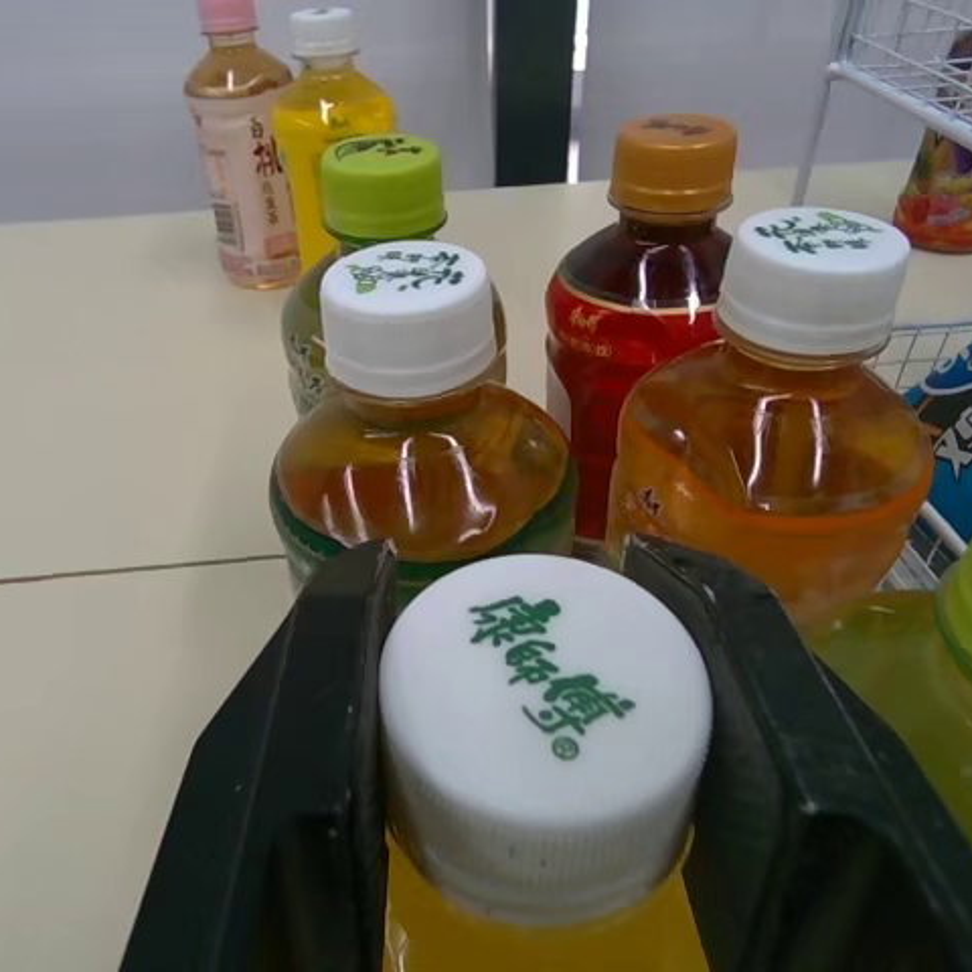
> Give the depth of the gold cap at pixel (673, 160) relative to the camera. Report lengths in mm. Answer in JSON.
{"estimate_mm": 192}
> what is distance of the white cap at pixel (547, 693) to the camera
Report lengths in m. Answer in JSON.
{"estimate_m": 0.072}
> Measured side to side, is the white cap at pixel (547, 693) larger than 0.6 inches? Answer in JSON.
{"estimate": true}
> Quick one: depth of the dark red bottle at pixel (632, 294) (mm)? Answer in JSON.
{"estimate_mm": 214}
